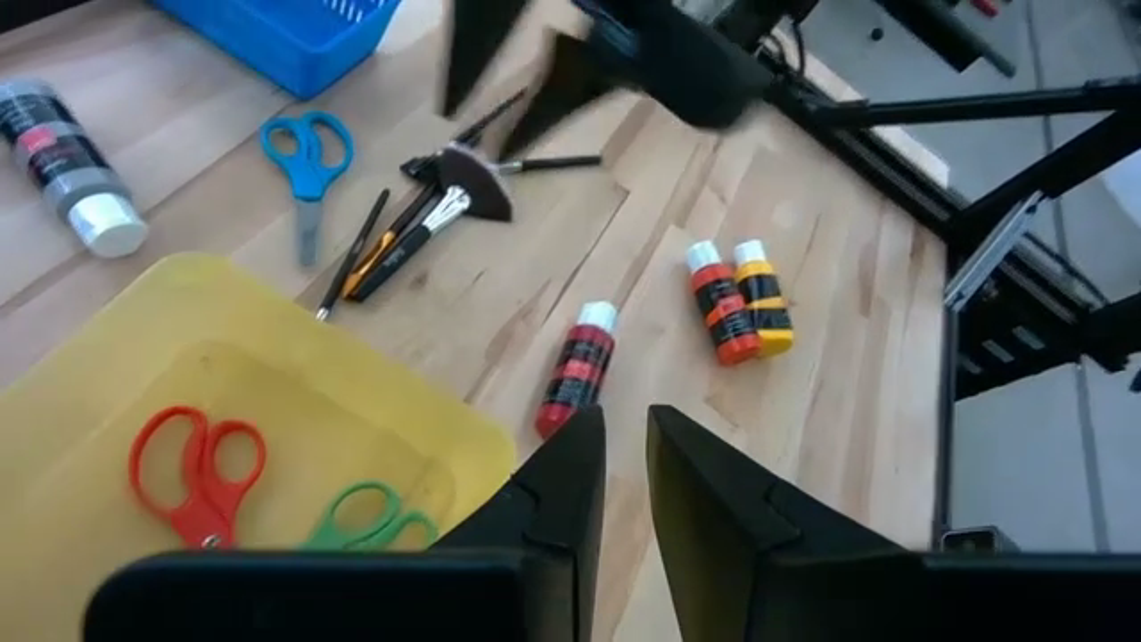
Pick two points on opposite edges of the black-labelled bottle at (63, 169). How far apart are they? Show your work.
True size ≈ 3.3 cm
Edge pixels: (40, 188), (95, 146)
Size in the image = √((95 - 40)² + (188 - 146)²) = 69 px
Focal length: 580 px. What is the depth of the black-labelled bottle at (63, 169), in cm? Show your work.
Depth = focal length · true size / size in the image = 580 · 3.3 / 69 = 27.7 cm
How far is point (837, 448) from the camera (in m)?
0.466
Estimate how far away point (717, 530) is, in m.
0.069
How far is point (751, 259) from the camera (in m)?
0.491
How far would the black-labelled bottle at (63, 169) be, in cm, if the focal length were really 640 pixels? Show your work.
Depth = focal length · true size / size in the image = 640 · 3.3 / 69 = 30.6 cm
